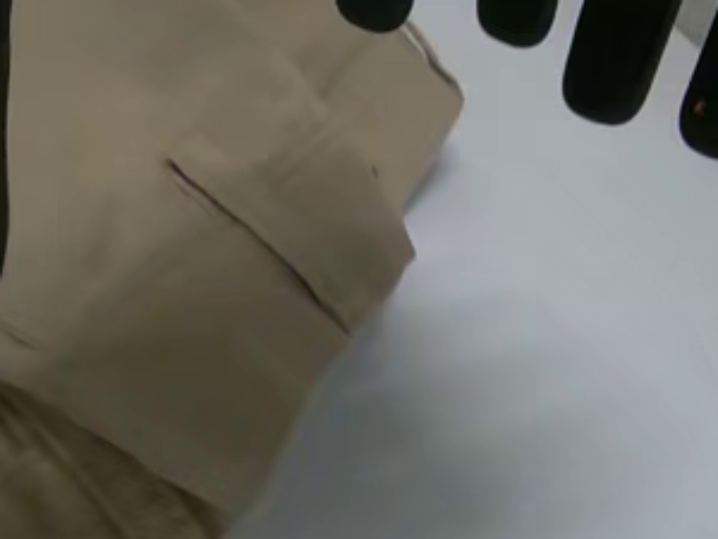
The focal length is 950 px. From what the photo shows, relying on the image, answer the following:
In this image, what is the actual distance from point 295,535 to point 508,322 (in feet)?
0.373

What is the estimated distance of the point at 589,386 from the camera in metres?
0.282

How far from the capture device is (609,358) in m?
0.298

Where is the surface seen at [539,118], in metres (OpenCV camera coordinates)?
(0.081, -0.067, 0.420)

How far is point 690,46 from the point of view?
649 mm

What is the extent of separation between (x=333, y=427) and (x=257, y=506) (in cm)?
3.1

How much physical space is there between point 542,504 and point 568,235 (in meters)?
0.135

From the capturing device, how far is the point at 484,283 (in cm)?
29.8

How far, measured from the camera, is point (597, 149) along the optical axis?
42.4cm

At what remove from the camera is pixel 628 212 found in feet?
1.275

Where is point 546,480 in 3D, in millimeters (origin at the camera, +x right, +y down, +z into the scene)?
(49, 55, 244)

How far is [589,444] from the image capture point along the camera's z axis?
262 millimetres

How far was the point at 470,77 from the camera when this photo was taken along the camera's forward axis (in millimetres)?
420

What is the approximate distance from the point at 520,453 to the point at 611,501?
0.092 ft

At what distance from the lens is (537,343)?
28.6 cm

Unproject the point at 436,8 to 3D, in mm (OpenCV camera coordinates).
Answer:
(39, -130, 467)

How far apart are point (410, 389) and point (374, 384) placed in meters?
0.010
